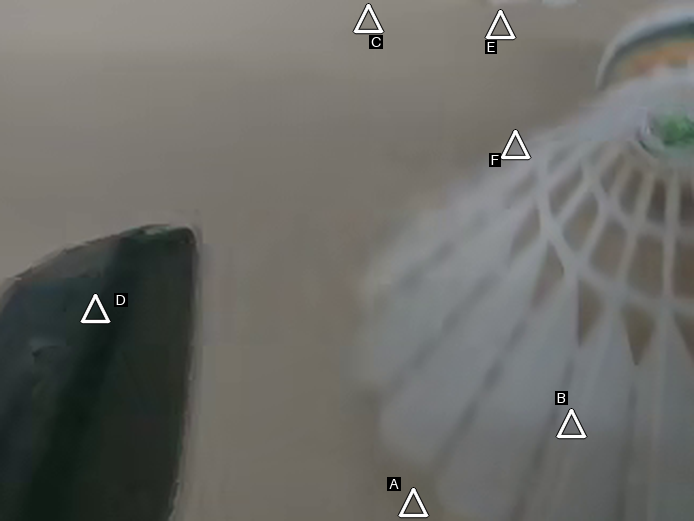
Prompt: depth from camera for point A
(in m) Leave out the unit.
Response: 0.106

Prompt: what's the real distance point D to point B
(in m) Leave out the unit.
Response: 0.065

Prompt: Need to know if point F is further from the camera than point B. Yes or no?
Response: Yes

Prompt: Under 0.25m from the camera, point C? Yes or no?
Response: Yes

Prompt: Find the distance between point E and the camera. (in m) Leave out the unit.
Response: 0.156

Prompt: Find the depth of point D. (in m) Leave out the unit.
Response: 0.072

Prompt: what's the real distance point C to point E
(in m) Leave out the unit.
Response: 0.028

